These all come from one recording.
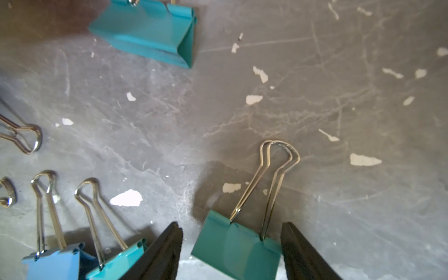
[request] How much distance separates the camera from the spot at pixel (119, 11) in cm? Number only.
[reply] 8.6
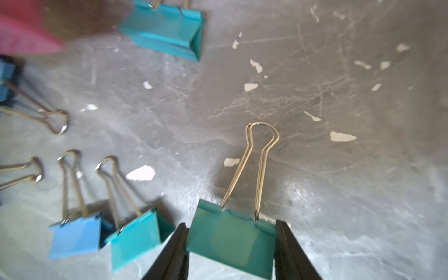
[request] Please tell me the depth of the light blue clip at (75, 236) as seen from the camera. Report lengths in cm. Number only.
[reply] 12.8
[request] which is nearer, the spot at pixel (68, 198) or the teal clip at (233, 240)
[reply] teal clip at (233, 240)
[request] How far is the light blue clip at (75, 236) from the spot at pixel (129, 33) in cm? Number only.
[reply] 15.3
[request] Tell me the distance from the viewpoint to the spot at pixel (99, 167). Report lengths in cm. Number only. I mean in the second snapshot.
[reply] 13.7
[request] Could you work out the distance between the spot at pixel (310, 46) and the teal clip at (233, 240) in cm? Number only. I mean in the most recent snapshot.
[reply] 12.3
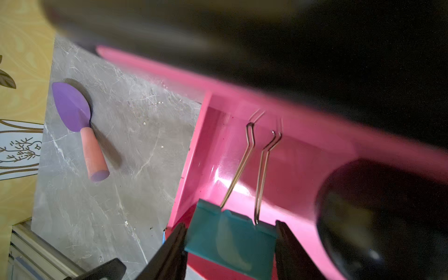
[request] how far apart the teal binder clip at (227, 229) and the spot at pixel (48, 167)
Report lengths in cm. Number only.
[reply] 45.8
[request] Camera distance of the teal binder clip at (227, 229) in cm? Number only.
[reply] 8.5
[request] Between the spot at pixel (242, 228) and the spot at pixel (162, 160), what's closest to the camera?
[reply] spot at pixel (242, 228)
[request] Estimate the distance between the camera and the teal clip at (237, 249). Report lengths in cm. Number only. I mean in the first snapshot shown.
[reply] 9.2
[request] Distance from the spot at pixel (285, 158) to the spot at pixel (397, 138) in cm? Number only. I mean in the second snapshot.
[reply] 7.3
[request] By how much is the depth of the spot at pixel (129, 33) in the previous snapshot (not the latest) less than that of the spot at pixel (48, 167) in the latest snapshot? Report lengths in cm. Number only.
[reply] 22.9
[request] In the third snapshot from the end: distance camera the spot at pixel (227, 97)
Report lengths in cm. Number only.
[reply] 9.6
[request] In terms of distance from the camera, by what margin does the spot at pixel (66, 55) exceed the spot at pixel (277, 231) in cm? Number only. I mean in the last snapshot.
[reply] 23.1
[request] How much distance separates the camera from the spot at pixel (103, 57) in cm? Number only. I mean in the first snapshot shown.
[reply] 10.3
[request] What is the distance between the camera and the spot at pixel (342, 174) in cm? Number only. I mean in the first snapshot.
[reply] 9.3
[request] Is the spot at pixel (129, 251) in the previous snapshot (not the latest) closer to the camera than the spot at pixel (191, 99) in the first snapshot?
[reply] no
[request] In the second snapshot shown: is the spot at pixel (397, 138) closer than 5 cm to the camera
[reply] no
